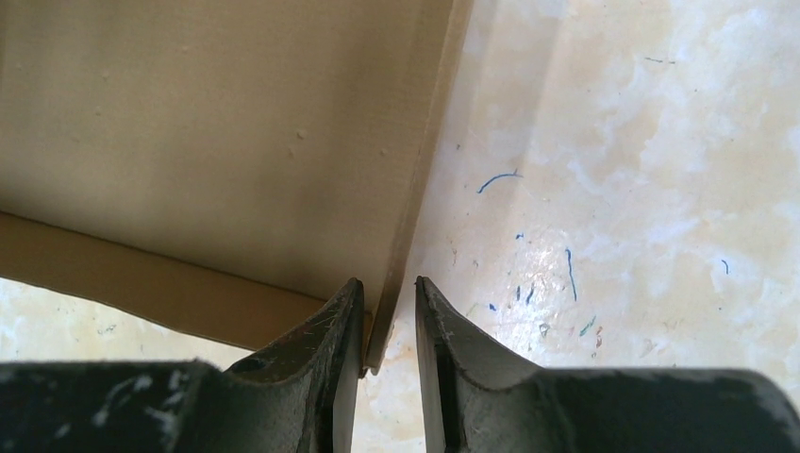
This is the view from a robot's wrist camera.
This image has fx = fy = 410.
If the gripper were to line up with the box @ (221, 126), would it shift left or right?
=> Left.
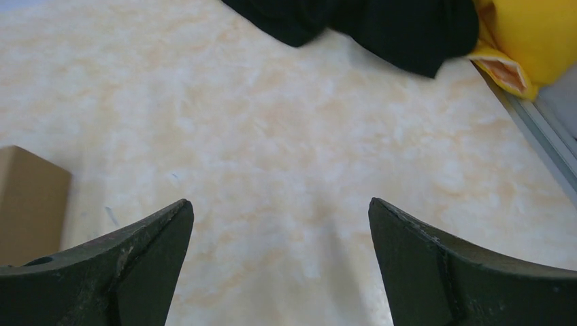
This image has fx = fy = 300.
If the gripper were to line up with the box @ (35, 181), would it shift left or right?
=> Left.
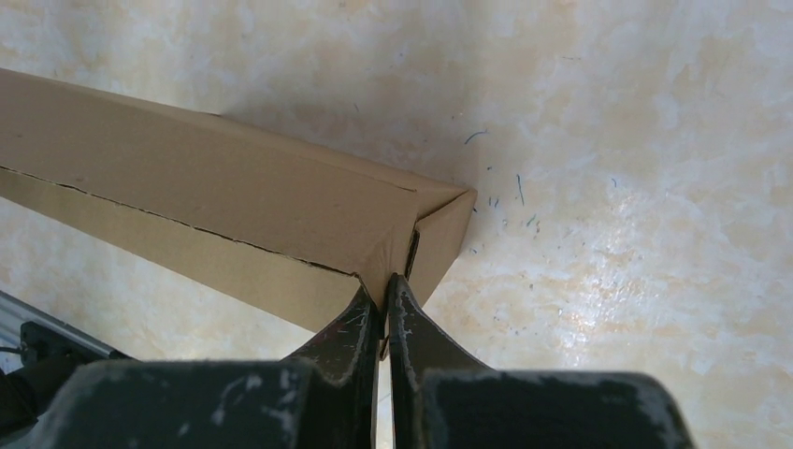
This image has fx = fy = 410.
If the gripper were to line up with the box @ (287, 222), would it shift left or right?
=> Left.
